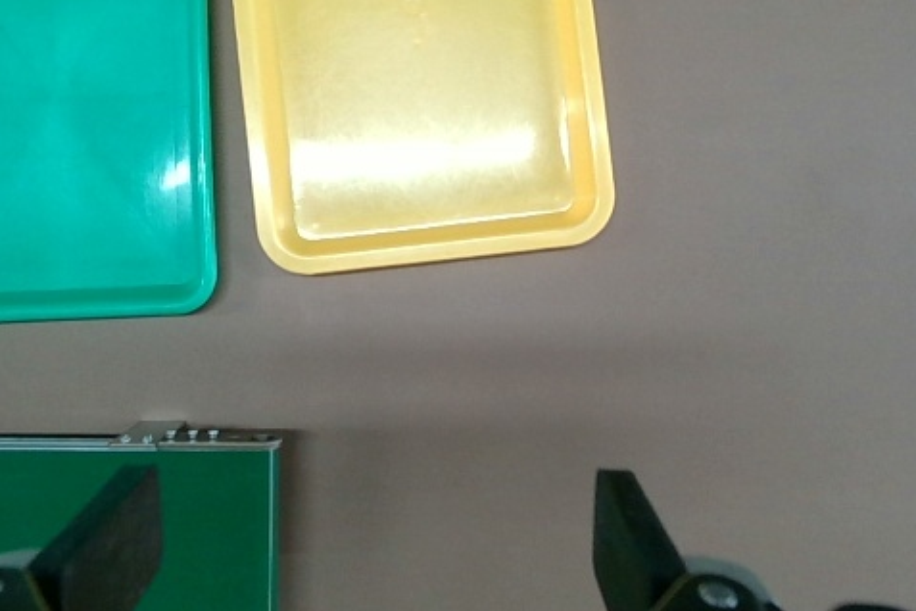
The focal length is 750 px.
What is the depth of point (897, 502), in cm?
57.1
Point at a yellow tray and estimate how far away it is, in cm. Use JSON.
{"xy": [425, 122], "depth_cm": 57.4}
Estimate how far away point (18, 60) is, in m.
0.571
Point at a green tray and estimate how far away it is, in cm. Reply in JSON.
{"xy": [41, 58], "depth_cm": 57.1}
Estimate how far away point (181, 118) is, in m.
0.571
